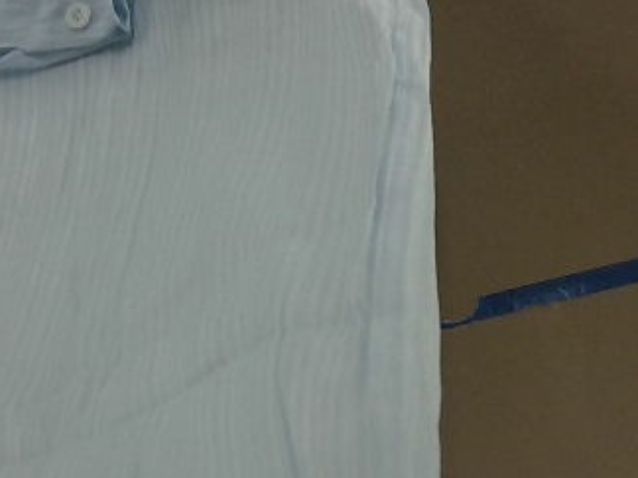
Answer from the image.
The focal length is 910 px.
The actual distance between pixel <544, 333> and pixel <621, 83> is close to 0.11 meters.
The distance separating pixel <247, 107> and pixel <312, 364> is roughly 0.11 meters.
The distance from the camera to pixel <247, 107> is 0.36 meters.
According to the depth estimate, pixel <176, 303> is 0.35 meters from the camera.
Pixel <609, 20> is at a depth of 0.38 meters.
